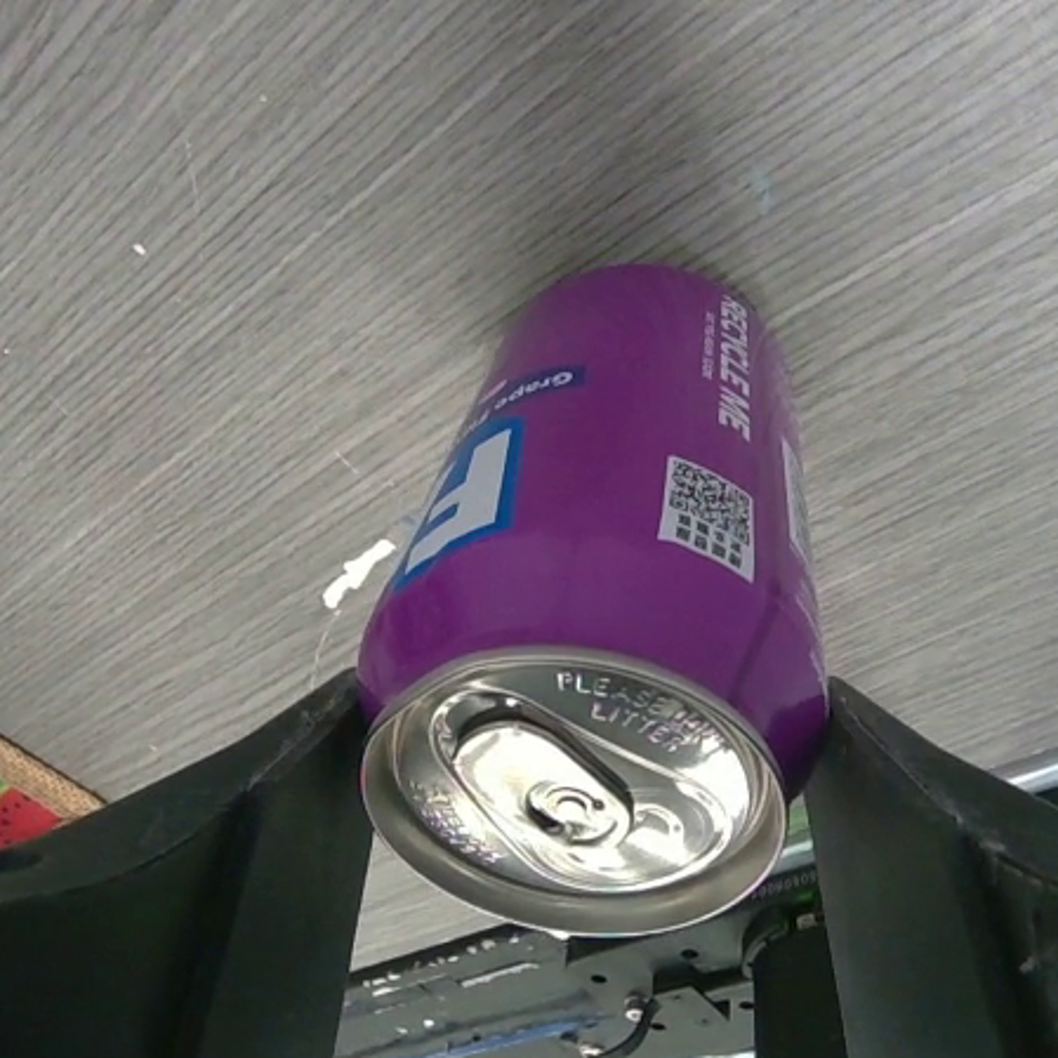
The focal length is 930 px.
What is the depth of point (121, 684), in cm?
28.3
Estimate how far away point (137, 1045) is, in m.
0.069
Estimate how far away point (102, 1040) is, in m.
0.064
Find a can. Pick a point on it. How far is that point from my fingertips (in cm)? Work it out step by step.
Where the fingertips would meet: at (590, 687), depth ≈ 14.9 cm
Can: at (594, 672), depth ≈ 10.3 cm
Forward = object depth - fingertip depth = 10.3 - 14.9 = -4.6 cm
Right of the fingertips ≈ 0.1 cm
Down from the fingertips ≈ -0.7 cm
Total distance = √(forward² + right² + down²) = √((-4.6)² + 0.1² + (-0.7)²) = 4.7 cm
